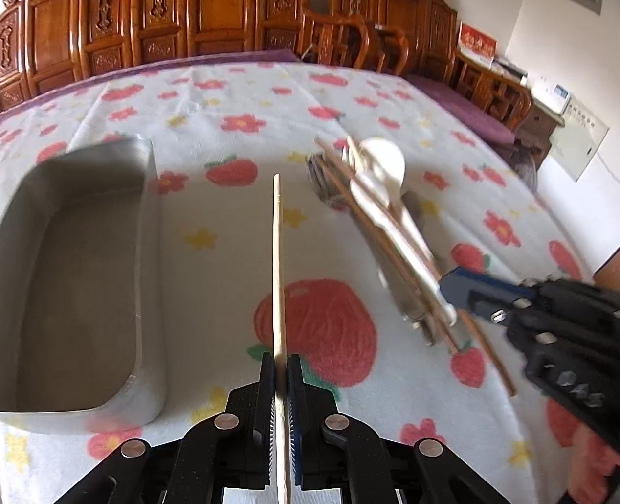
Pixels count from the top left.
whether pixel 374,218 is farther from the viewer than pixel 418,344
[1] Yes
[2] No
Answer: [1]
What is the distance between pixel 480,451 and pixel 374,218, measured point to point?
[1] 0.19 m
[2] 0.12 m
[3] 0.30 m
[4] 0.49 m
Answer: [1]
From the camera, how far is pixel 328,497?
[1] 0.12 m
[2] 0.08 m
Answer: [1]
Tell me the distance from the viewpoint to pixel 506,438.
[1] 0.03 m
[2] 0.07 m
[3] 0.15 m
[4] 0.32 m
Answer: [3]
